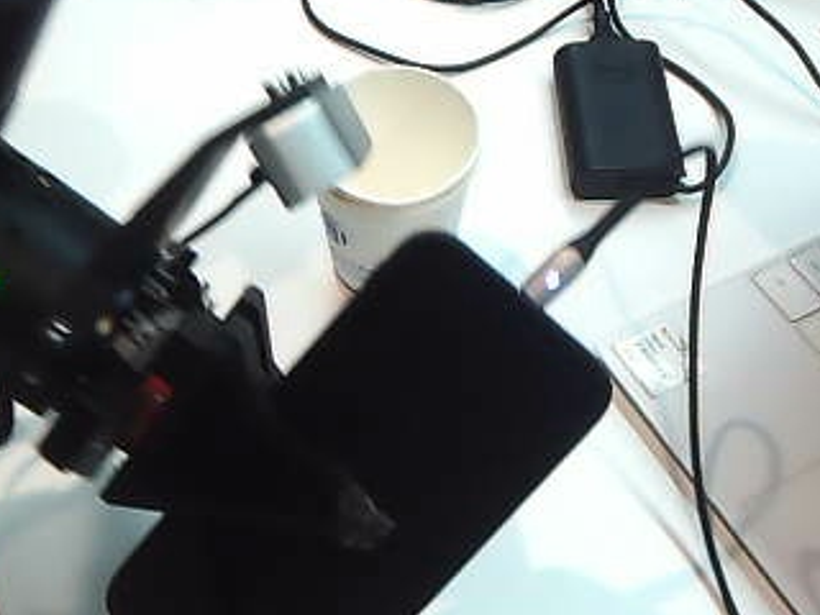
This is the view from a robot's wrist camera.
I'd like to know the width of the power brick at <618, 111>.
~0.054 m

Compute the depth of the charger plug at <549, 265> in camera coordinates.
~0.510 m

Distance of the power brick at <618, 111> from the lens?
~0.573 m

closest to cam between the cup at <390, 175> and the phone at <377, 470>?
the phone

